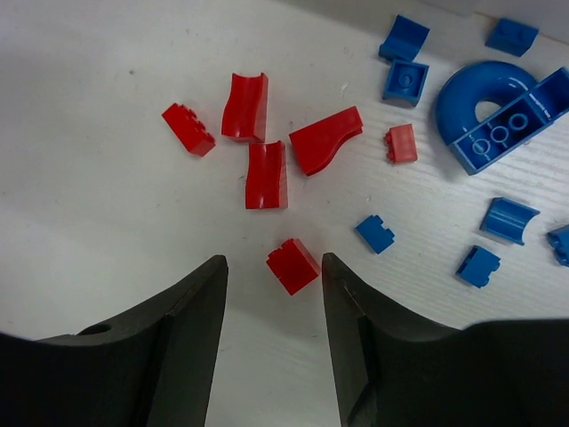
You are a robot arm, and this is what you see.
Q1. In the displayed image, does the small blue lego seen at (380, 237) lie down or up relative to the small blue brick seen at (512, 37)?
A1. down

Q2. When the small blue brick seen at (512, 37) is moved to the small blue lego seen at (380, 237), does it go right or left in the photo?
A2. left

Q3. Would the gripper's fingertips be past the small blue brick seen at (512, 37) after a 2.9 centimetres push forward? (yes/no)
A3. no

